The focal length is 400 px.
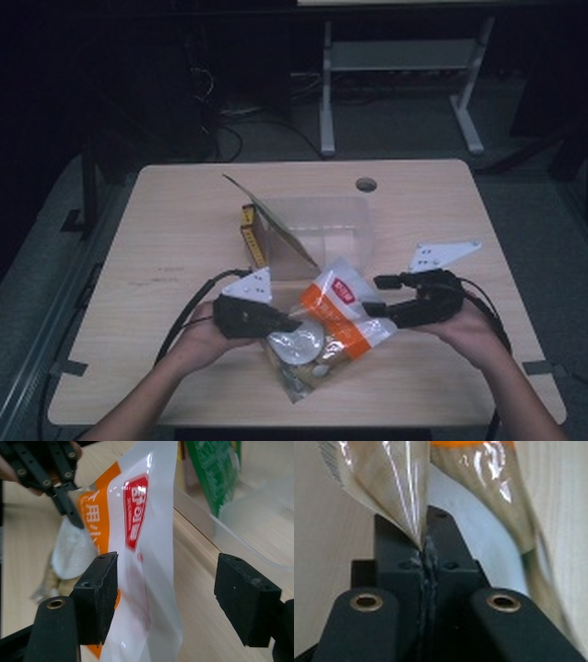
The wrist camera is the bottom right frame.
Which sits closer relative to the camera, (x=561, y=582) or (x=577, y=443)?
(x=561, y=582)

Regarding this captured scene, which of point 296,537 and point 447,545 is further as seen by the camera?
point 296,537

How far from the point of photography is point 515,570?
0.436 feet

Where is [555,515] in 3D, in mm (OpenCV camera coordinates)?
(59, -20, 221)

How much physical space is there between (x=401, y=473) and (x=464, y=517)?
39 mm

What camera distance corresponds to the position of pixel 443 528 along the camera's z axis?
10.7 cm

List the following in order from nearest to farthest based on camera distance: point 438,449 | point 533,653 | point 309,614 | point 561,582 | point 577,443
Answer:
point 533,653, point 438,449, point 309,614, point 561,582, point 577,443

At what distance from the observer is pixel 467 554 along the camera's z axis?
9.2 centimetres

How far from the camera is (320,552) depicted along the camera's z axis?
18.0cm

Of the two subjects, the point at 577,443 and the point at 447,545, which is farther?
the point at 577,443

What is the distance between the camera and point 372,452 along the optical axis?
9.7 centimetres

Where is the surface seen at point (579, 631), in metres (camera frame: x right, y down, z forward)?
(0.060, 0.034, 0.191)

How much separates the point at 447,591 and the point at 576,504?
0.163m

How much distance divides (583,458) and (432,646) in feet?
0.651

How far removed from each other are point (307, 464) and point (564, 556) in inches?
5.51

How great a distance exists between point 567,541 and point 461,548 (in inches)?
5.26

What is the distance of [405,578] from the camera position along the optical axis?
8.3cm

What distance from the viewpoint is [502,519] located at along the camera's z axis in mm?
137

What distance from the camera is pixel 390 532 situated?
0.101 m

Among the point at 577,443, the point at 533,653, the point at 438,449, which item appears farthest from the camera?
the point at 577,443

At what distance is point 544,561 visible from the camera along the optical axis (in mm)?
205

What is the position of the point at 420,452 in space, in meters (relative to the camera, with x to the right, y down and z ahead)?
(-0.005, -0.025, 0.098)
